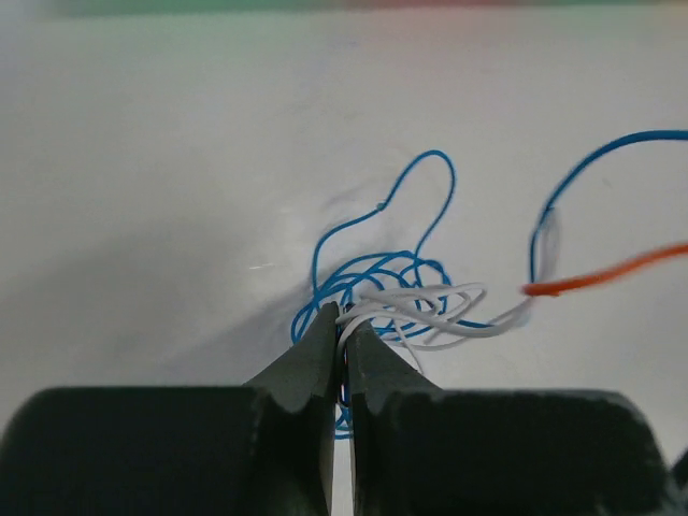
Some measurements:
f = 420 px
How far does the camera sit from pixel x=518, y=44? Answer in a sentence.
I'd say 23.7 centimeters.
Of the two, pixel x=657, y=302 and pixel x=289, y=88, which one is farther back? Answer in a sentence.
It's pixel x=657, y=302.
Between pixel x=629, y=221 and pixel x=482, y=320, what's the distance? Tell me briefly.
Around 12.2 centimeters, point to point.
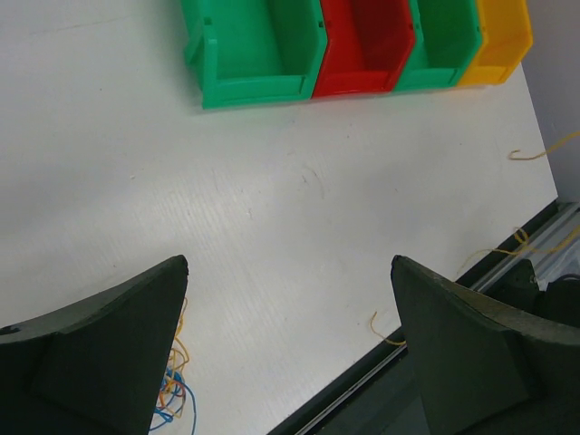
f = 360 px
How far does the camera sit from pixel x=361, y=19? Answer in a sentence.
I'd say 44.0 centimeters.
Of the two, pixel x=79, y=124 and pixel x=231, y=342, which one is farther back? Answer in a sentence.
It's pixel x=231, y=342.
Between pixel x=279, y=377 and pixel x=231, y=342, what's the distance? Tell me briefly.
Around 7.2 centimeters, point to point.
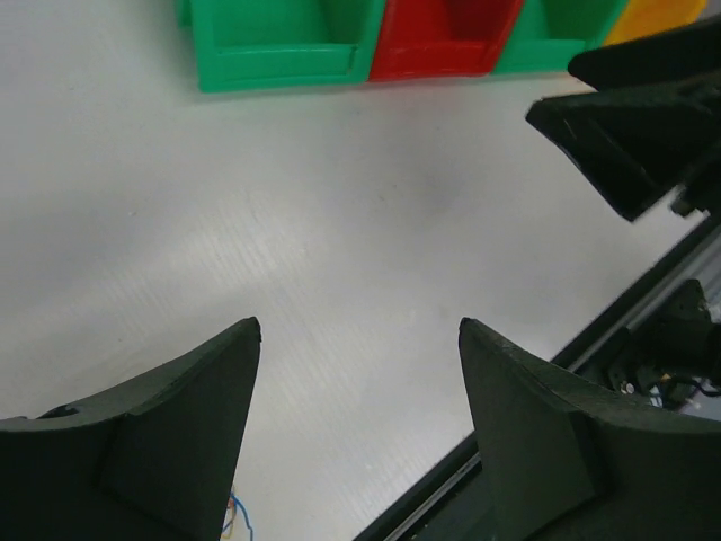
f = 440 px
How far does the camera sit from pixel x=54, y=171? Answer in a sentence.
I'd say 26.8 centimeters.
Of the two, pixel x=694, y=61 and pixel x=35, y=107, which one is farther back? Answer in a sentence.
It's pixel x=35, y=107.
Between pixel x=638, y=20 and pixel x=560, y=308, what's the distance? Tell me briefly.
Around 32.1 centimeters, point to point.
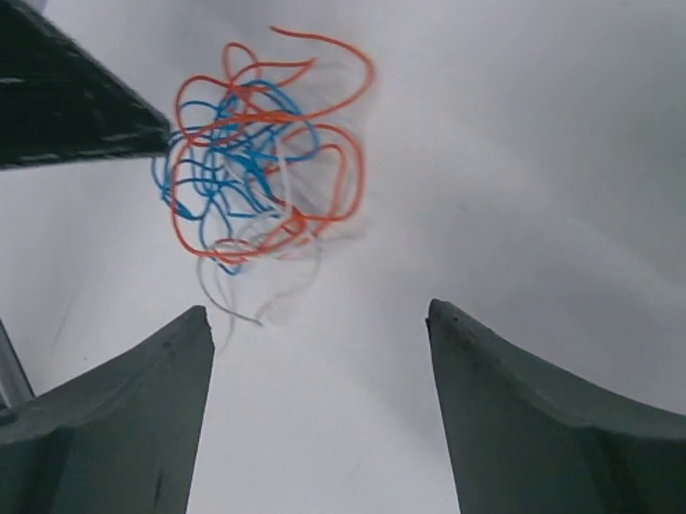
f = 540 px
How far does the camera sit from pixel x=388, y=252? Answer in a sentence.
I'd say 22.0 centimeters.
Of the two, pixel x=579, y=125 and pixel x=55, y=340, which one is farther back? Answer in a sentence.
It's pixel x=55, y=340.
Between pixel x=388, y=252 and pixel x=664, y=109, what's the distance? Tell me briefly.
Around 10.6 centimeters, point to point.
